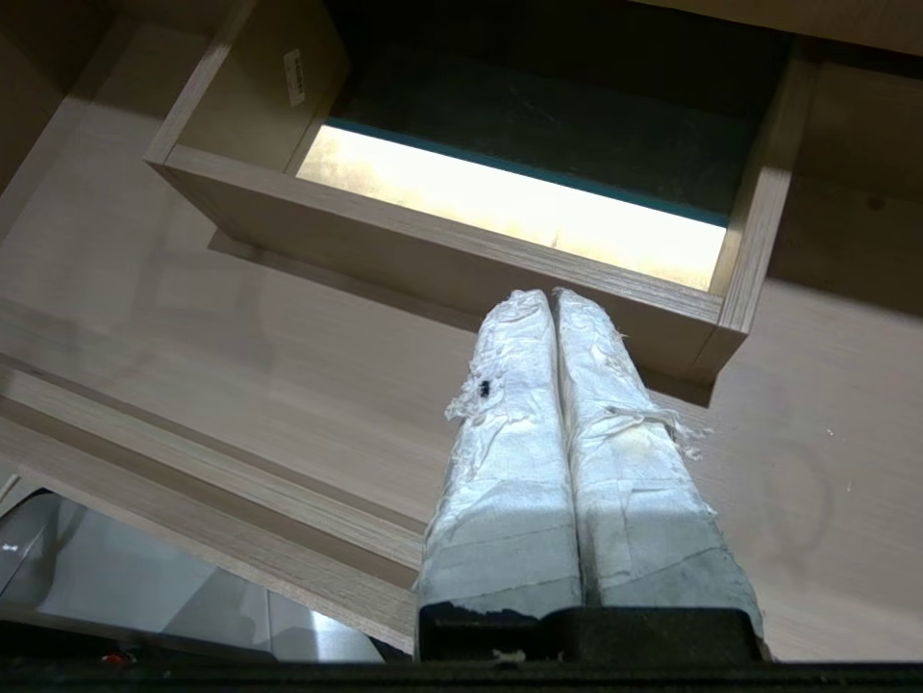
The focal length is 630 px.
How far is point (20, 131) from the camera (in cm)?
58.3
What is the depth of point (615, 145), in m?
0.566
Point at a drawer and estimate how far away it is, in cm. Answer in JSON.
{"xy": [462, 165], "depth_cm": 57.1}
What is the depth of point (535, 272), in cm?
37.0
